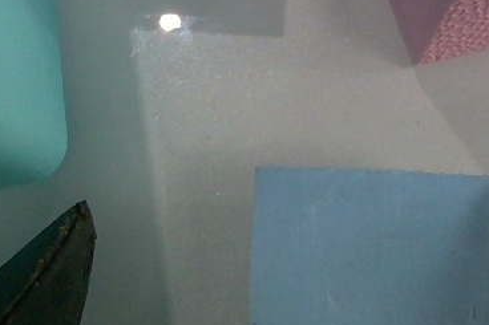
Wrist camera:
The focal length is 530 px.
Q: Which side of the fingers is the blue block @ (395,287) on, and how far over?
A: 2.0 centimeters right
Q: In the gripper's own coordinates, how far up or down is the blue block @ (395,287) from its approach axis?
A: 1.6 centimeters down
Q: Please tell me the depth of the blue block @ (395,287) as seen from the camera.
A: 10.2 centimeters
